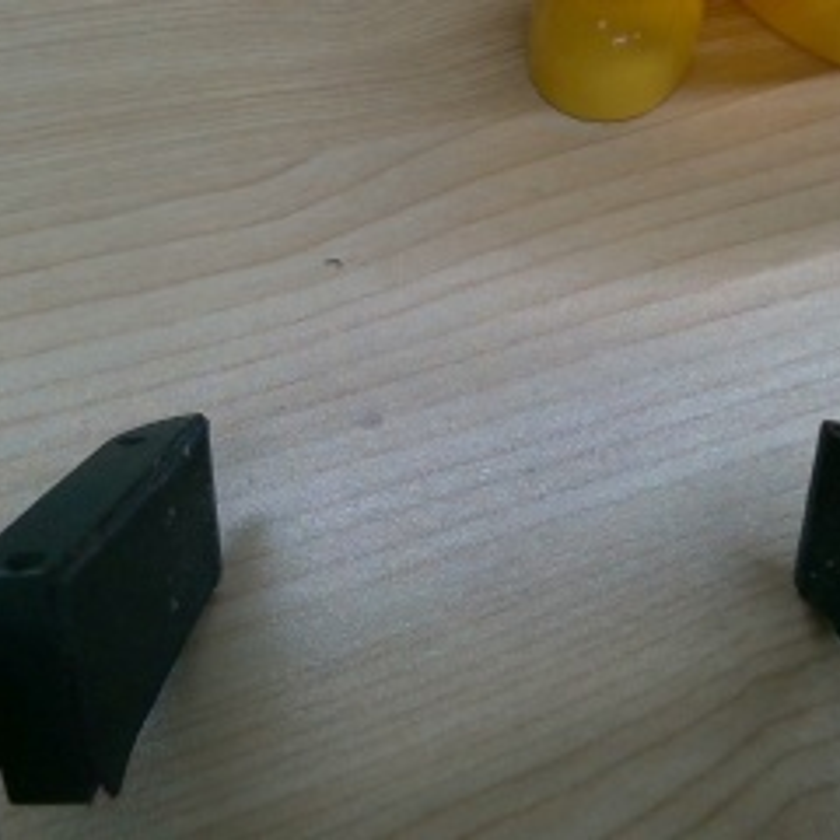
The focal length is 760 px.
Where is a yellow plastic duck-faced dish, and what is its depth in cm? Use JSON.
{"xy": [610, 47], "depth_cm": 13.3}
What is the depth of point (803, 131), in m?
0.14
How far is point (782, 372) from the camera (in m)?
0.12
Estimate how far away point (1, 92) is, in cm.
14.6
